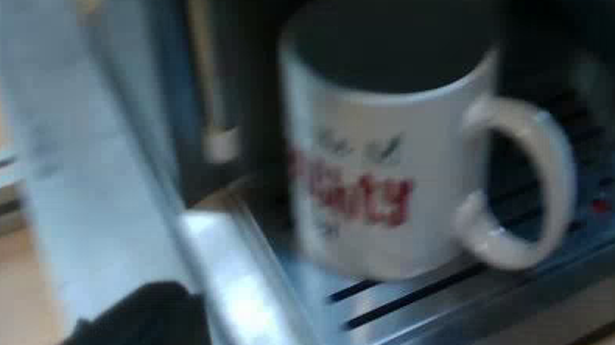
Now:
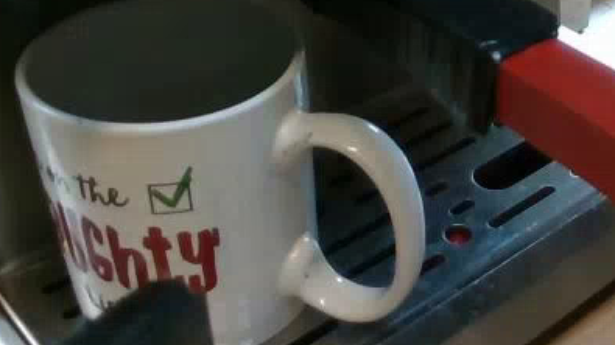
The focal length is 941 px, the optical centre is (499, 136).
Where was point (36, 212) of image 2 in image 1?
[271, 133]
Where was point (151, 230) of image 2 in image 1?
[366, 174]
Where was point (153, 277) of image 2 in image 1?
[361, 208]
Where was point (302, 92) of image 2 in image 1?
[490, 79]
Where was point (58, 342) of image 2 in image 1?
[279, 241]
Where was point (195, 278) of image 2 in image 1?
[392, 214]
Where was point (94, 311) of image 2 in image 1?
[309, 223]
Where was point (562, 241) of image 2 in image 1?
out of view
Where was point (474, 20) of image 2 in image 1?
out of view
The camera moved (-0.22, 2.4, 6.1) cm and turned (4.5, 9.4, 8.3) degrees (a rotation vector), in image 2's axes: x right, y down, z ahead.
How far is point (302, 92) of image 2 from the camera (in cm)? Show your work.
Match in image 1: (490, 79)
Lens distortion: small
Without the rotation = (490, 79) rotated by (-4.5, -9.4, -8.3) degrees = (332, 166)
Shift in y = 166 - 92 = 74 px
Pixels from centre = 166 - 136 = 30 px
Depth = (focal length * move down - pixels from centre * move ahead) / shift = (941 * 2.4 - 30 * 6.1) / 74 = (2258.4 - 183) / 74 = 2075.4 / 74 = 28.0 cm
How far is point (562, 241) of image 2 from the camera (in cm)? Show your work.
Match in image 1: out of view, so can't triangulate
Estimated depth: about 36.7 cm
